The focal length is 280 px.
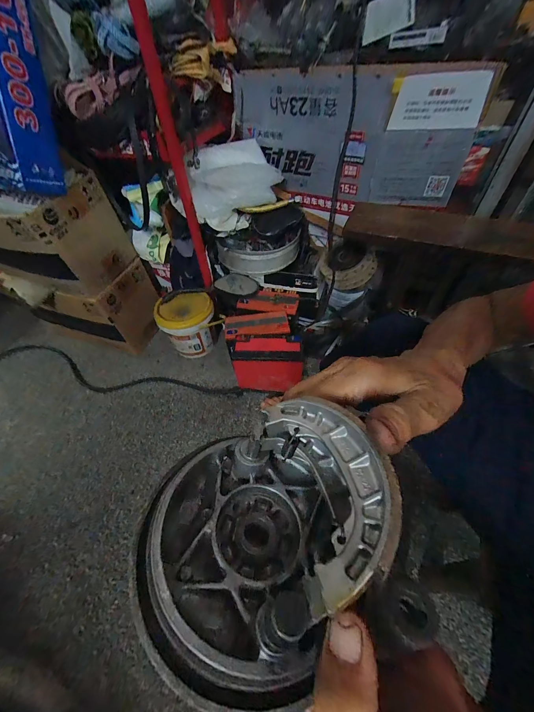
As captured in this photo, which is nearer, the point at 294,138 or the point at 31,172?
the point at 31,172

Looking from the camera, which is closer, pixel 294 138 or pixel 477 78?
pixel 477 78

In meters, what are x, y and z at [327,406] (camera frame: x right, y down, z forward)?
(0.035, 0.030, 0.161)

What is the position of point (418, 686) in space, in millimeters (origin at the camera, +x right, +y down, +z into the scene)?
(68, 149, 124)

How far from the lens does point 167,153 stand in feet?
2.059

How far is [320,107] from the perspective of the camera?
65.0 centimetres

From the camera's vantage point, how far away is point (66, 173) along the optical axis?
0.629 metres

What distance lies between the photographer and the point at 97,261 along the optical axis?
2.420 ft

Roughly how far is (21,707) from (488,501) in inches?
28.81

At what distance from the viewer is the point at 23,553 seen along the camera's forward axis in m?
0.605

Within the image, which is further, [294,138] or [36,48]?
[294,138]

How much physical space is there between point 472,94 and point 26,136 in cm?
88.6

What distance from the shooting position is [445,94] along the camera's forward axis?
56.1 centimetres

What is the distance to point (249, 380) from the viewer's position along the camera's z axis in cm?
77.0

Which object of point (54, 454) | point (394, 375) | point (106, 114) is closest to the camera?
point (394, 375)

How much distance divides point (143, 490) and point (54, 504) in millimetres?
216

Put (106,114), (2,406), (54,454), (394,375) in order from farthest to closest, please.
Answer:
(2,406) > (54,454) > (106,114) > (394,375)

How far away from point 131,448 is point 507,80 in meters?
1.237

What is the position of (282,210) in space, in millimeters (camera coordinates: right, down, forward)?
(45, -409, 773)

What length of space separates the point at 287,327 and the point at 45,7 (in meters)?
0.790

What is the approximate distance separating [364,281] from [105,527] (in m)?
0.925

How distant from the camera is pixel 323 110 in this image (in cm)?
65.3

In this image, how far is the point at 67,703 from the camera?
0.416 metres
